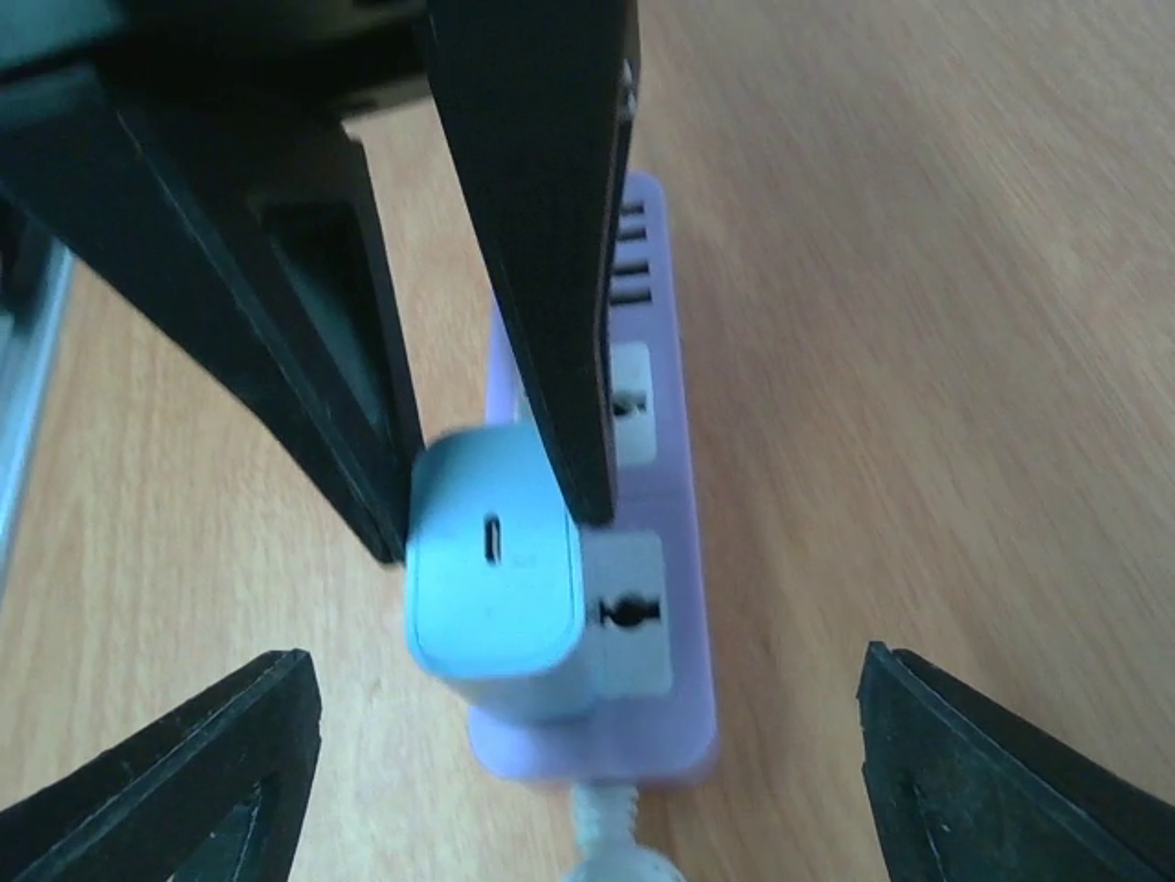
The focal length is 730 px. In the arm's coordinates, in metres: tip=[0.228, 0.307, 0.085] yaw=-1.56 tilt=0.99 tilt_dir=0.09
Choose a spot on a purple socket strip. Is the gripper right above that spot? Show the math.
Purple socket strip: pixel (658, 739)
Where the gripper would land: (620, 742)
Error right in the picture ≈ 0.007 m
Error up in the picture ≈ 0.000 m
Picture right, in the arm's axes = (cos(yaw), sin(yaw)) = (cos(-1.56), sin(-1.56)) = (0.011, -1.000)
Picture up, in the arm's axes = (-sin(yaw), cos(yaw)) = (1.000, 0.011)
Move = error right × picture right + error up × picture up = 0.007 × (0.011, -1.000) + 0.000 × (1.000, 0.011) = (0.000, -0.007) m
New position = tip + move = (0.228, 0.307) + (0.000, -0.007) = (0.228, 0.300) m
Length of the move = √(0.000² + (-0.007)²) = 0.007 m
Lined up (within 0.02 m)? 0.007 < 0.02, so yes
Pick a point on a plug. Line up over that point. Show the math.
Plug: pixel (496, 610)
Where the gripper would land: (620, 742)
Error right in the picture ≈ -0.014 m
Error up in the picture ≈ 0.013 m
Picture right, in the arm's axes = (cos(yaw), sin(yaw)) = (cos(-1.56), sin(-1.56)) = (0.011, -1.000)
Picture up, in the arm's axes = (-sin(yaw), cos(yaw)) = (1.000, 0.011)
Move = error right × picture right + error up × picture up = -0.014 × (0.011, -1.000) + 0.013 × (1.000, 0.011) = (0.013, 0.014) m
New position = tip + move = (0.228, 0.307) + (0.013, 0.014) = (0.241, 0.321) m
Length of the move = √(0.013² + 0.014²) = 0.019 m
Lined up to begin with (within 0.02 m)? 0.019 < 0.02, so yes
